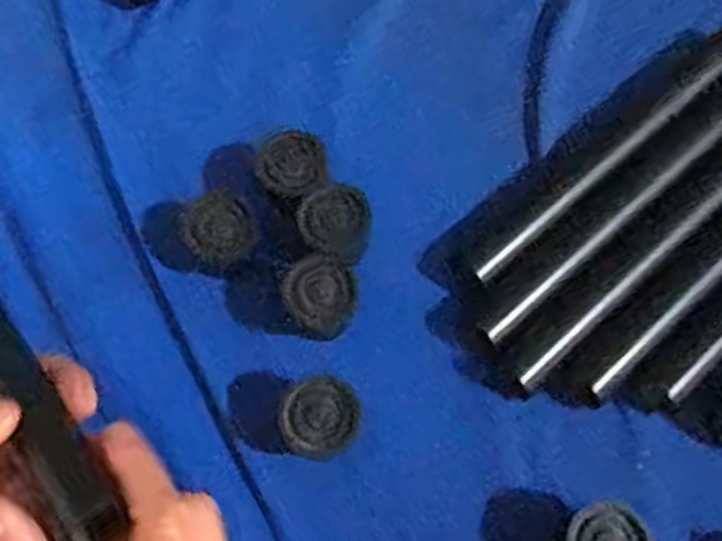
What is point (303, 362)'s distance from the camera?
14.80 inches

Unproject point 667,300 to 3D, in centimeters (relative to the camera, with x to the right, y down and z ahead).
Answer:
(14.7, 1.5, 37.4)

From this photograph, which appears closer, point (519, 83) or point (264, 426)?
point (264, 426)

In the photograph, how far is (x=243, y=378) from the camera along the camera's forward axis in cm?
37.8

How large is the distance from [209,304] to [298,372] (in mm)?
55

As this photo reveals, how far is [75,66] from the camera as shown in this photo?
431 millimetres

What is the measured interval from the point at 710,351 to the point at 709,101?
13.9cm

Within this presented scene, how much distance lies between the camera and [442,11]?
0.45 meters

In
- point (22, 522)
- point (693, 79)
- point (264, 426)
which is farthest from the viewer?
point (693, 79)

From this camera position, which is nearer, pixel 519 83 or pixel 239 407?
pixel 239 407

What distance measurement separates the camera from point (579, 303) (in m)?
0.37

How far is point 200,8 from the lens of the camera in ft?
1.46

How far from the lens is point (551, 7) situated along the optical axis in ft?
1.47

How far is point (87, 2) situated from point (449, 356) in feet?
0.93

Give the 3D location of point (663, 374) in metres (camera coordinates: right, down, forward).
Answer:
(0.141, 0.049, 0.363)

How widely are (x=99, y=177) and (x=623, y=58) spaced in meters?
0.29

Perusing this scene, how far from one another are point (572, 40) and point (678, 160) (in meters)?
0.09

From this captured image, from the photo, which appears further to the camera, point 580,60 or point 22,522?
point 580,60

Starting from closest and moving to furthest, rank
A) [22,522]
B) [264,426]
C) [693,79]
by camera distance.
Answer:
[22,522]
[264,426]
[693,79]

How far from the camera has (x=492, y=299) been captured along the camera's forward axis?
1.234 ft

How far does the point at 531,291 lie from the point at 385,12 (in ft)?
0.62

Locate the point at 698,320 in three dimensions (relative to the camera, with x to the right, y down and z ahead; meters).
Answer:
(0.161, 0.024, 0.370)

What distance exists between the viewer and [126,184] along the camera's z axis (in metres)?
0.41
